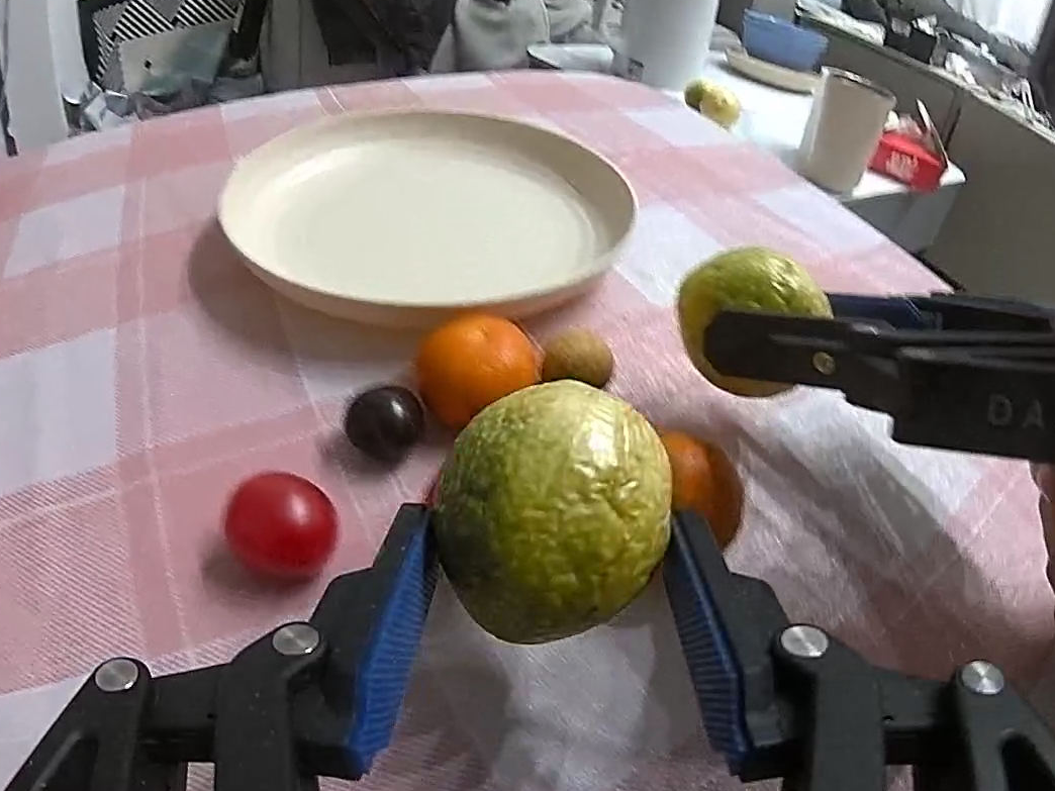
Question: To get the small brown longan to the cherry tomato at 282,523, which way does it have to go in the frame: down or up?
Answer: down

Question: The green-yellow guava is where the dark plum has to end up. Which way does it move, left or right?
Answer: right

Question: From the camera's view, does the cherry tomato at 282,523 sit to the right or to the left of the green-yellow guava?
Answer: left

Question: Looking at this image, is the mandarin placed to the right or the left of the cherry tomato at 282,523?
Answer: right

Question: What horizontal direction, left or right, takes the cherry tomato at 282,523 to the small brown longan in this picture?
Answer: right

